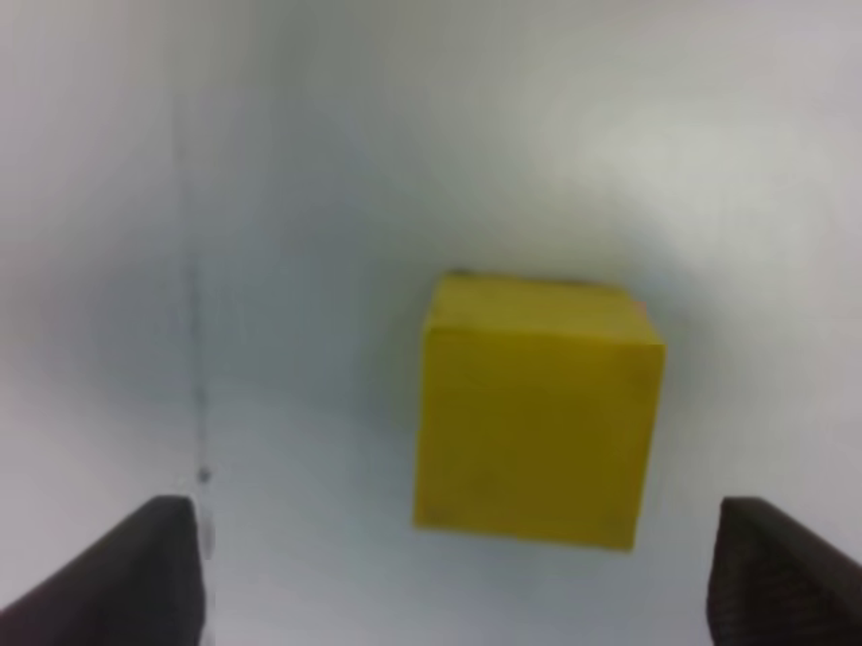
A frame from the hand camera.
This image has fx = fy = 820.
- What would you say the width of the yellow cube at 538,412 is in mm? A rough figure will do.
= 43
- distance camera the yellow cube at 538,412
Use mm. A rough figure will do.
= 152
